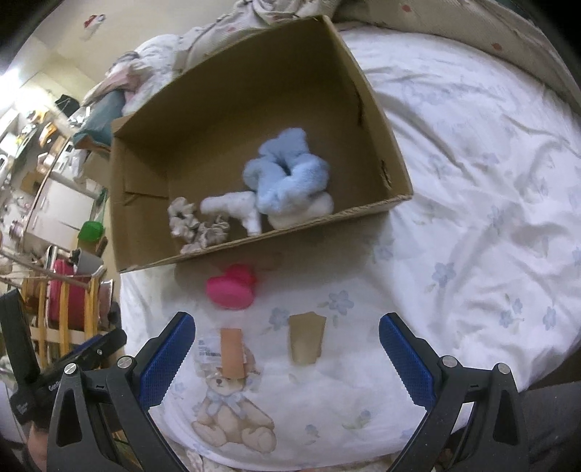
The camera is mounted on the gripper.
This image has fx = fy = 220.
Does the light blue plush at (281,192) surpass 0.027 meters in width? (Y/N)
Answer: Y
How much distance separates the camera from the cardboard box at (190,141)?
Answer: approximately 0.274 meters
